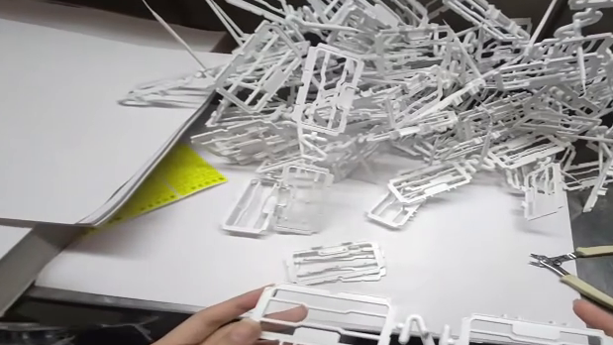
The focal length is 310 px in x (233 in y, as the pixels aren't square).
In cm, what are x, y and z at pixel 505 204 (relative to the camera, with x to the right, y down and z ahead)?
(22.4, 3.9, 32.2)

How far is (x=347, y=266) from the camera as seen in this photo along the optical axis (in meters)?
0.290

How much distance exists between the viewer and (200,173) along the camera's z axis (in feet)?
1.338

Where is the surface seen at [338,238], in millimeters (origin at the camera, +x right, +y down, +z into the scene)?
(28, 84, 313)

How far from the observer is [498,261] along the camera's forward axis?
0.878 feet

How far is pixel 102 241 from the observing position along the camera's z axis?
0.357 meters

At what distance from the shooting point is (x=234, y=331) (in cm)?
18.2

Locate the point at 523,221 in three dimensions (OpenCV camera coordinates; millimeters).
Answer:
(236, 62, 299)

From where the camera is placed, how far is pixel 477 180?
1.160 feet

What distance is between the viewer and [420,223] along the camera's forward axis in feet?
1.030

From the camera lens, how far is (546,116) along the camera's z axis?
0.310m

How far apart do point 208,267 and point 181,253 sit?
33mm

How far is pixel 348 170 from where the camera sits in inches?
14.78
